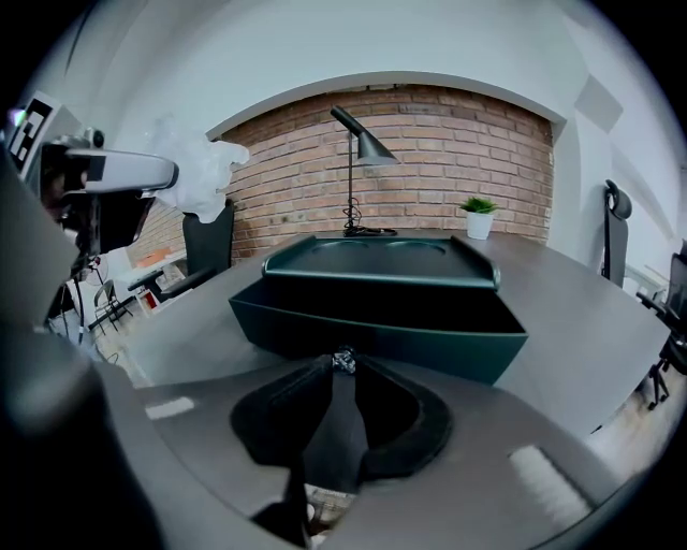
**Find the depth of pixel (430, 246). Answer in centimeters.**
21.0 cm

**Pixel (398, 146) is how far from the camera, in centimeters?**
59.9 cm

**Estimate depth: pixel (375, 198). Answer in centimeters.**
72.1 cm

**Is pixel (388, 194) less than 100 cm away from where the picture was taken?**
Yes

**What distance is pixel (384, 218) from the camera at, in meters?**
0.752 m

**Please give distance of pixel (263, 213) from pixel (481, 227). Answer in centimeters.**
106.9 cm

